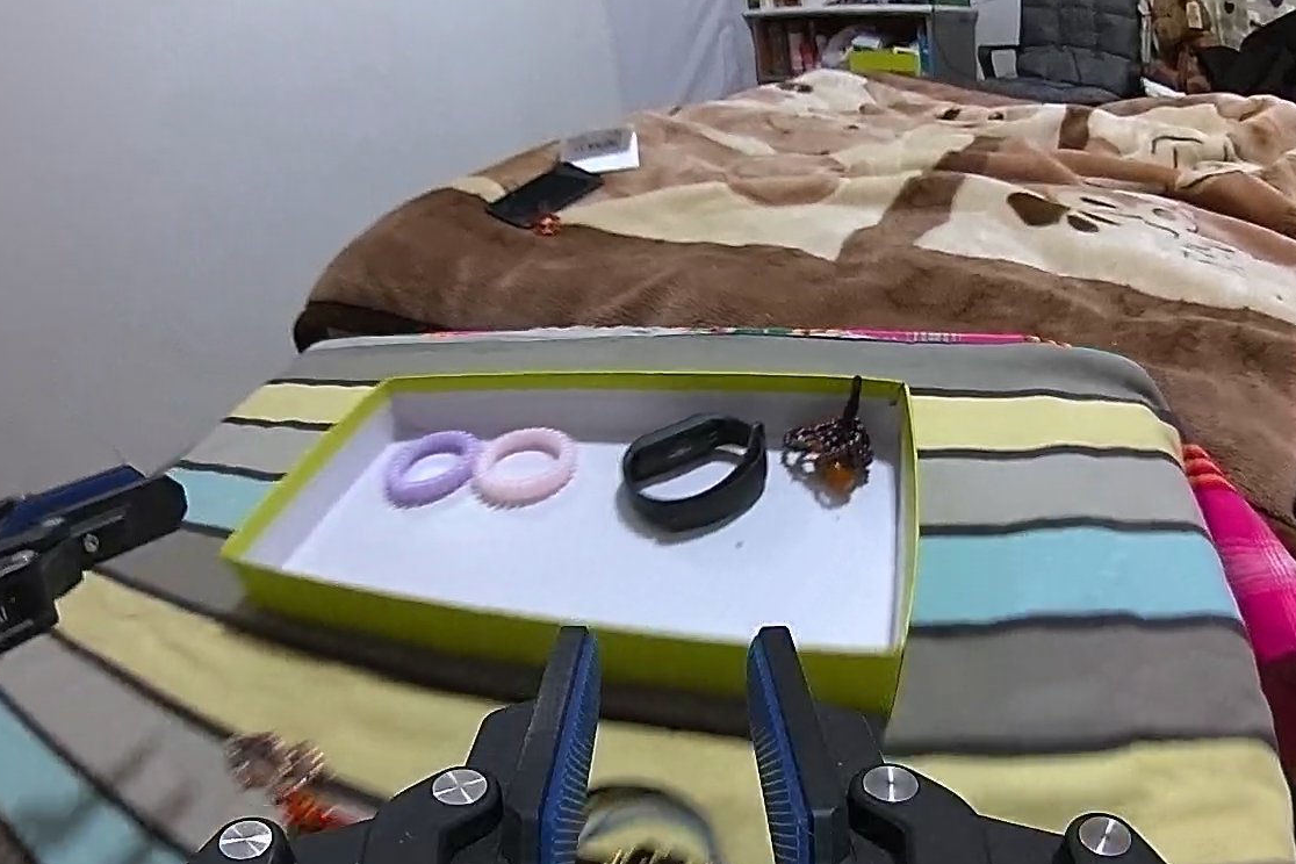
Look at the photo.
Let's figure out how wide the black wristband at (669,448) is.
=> 6.2 cm
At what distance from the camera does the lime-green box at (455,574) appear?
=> 28.8 cm
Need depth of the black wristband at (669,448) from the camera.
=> 31.5 cm
